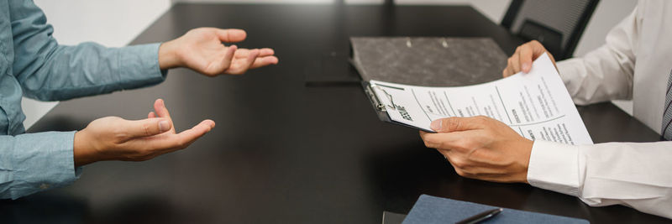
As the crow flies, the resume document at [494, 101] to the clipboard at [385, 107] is 18.4 centimetres.
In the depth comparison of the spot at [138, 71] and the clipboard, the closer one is the clipboard.
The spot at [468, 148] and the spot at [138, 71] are 48.5 centimetres apart.
